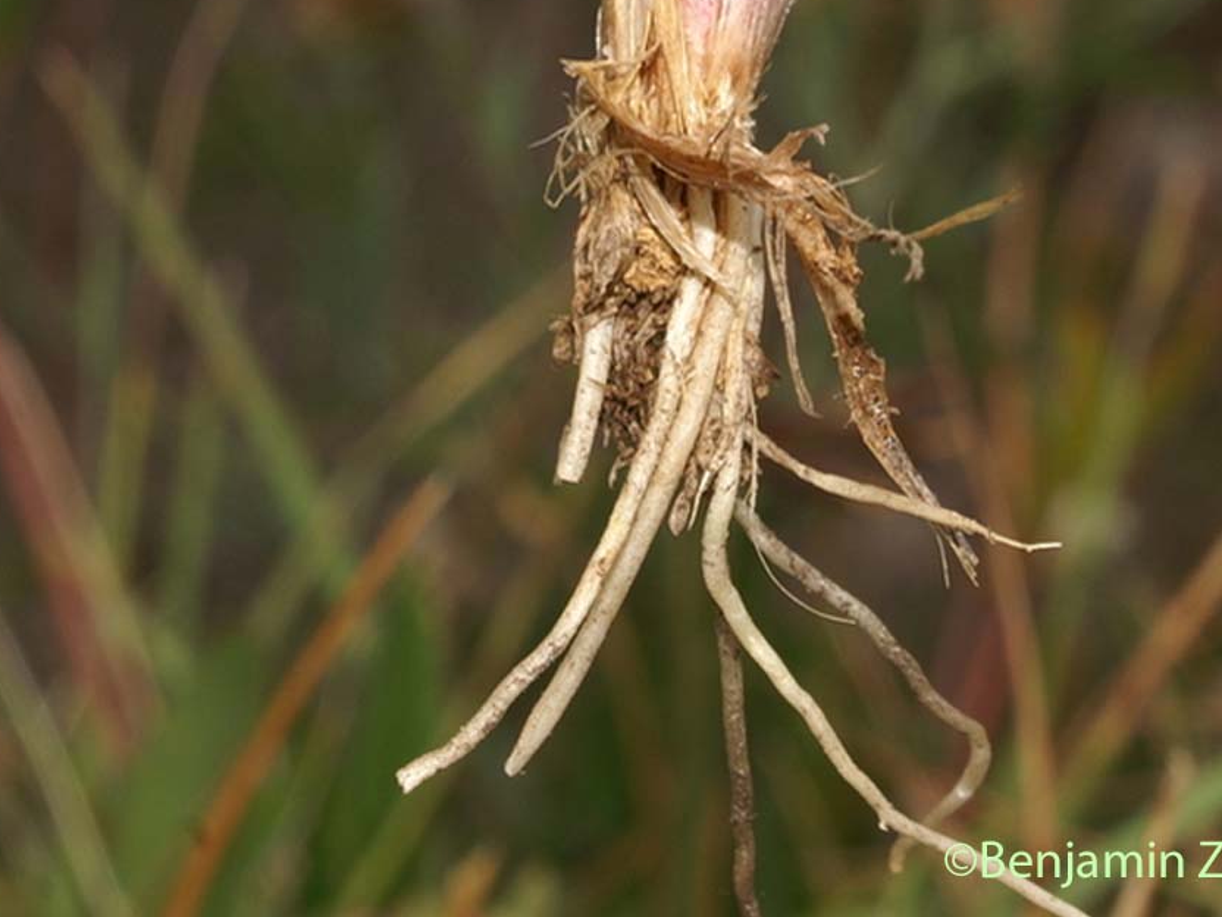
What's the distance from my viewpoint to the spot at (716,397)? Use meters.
Looks like 0.167 meters.
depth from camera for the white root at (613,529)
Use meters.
Estimated at 0.163 meters.
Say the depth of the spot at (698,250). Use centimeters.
It's roughly 16.7 centimeters from the lens.
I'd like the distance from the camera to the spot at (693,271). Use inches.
Roughly 6.6 inches from the viewpoint.
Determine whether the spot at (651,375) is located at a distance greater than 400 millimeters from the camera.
No
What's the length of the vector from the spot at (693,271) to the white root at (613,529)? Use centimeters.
Straight line: 1.2 centimeters.
